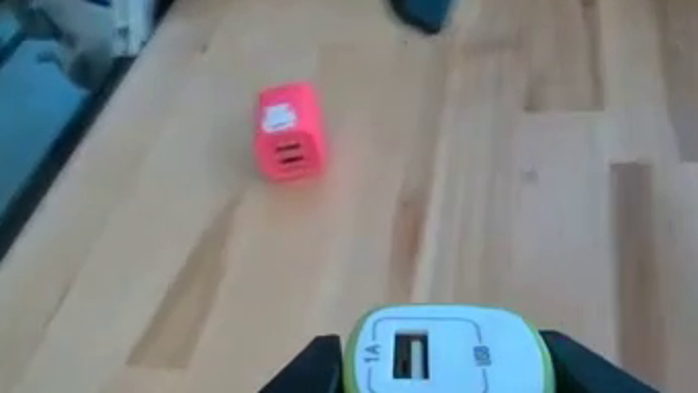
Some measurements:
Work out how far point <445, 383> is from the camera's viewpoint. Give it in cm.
8.6
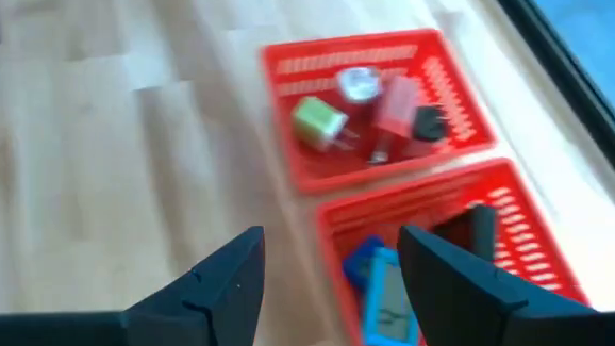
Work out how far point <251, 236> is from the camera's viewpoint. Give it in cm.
9.4
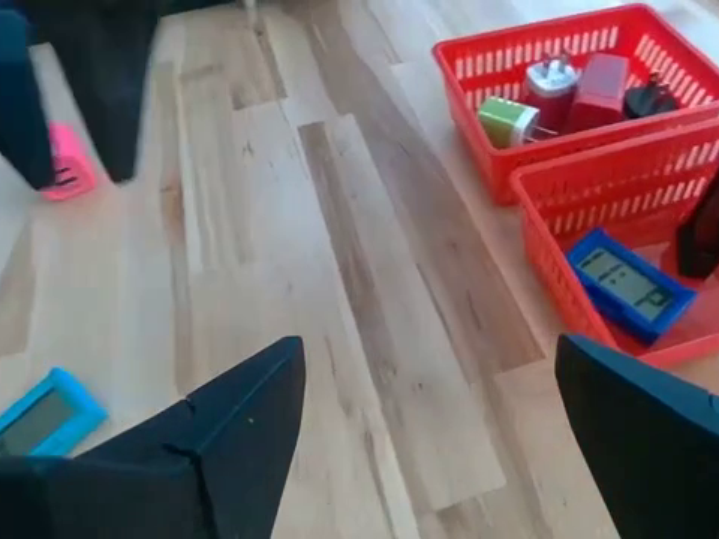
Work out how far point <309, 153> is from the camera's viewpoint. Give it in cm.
35.3
